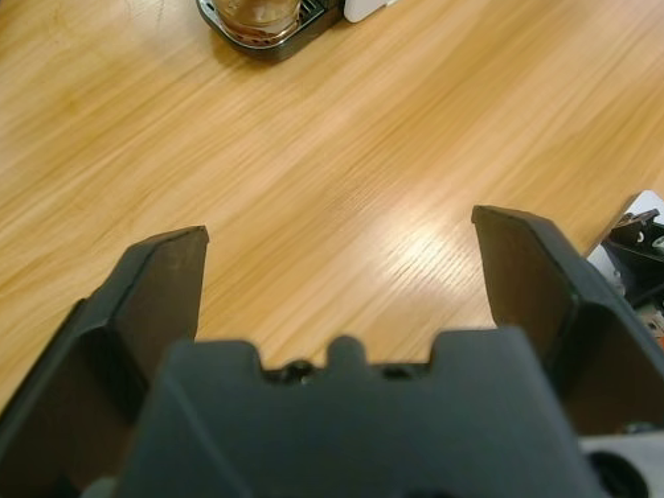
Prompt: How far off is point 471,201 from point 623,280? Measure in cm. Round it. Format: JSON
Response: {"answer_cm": 14}

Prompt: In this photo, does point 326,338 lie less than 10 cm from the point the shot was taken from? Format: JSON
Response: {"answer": false}

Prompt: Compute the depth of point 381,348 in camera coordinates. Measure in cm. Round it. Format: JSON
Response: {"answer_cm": 29}

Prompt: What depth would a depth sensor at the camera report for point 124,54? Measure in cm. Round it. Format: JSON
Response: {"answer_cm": 31}

